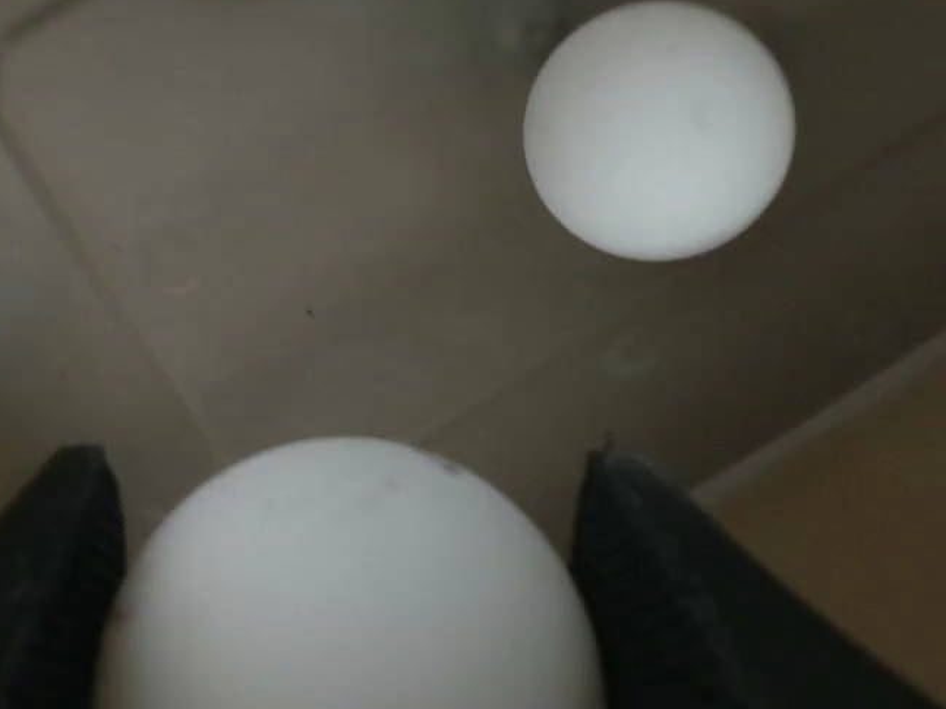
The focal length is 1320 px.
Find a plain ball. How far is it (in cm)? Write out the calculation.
Position in the image: (656, 114)
Edges: (524, 131), (794, 131)
Size in the image = 794 − 524 = 270 px
Actual size ≈ 4.1 cm
Depth = focal length × actual size ÷ size in the image = 1320 × 4.1 ÷ 270 = 20.0 cm
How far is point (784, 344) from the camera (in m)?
0.233
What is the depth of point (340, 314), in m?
0.234
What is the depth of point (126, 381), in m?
0.233
